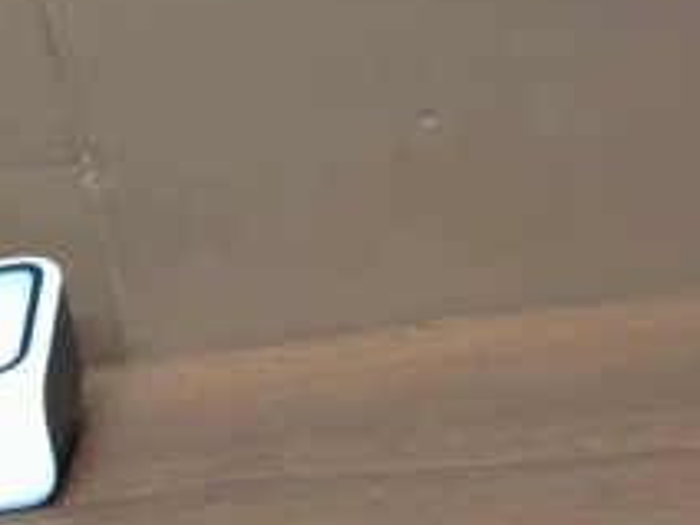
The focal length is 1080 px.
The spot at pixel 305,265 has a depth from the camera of 0.64 m.
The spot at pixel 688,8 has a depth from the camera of 0.59 m.
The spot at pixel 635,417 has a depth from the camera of 0.51 m.
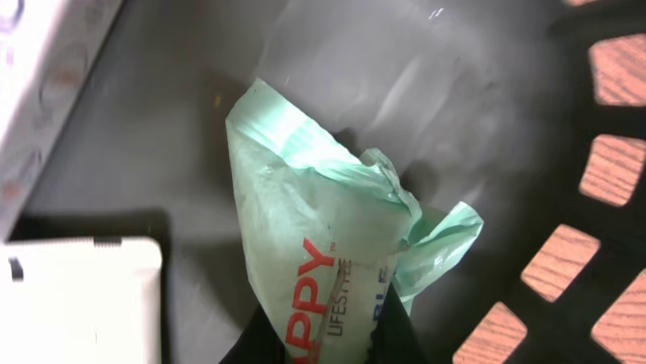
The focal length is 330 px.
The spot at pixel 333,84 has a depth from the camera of 0.10 m.
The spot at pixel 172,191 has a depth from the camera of 0.10 m.
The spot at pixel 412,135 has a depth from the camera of 0.11 m.
